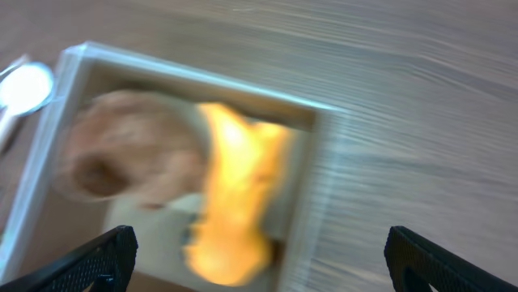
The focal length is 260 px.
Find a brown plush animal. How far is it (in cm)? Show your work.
Location: (133, 154)
Edges: (128, 194), (141, 92)
Span in pixels = √((141 - 128)² + (194 - 92)²) = 103 px
Physical span ≈ 7.6 cm
Depth = focal length × physical span / span in pixels = 260 × 7.6 / 103 = 19.2 cm
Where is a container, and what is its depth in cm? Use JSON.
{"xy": [53, 223], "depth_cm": 20.6}
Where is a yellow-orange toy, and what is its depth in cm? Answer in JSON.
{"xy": [229, 248], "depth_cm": 20.2}
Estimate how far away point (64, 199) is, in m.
0.213
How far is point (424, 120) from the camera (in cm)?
26.0
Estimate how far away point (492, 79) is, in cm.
25.9
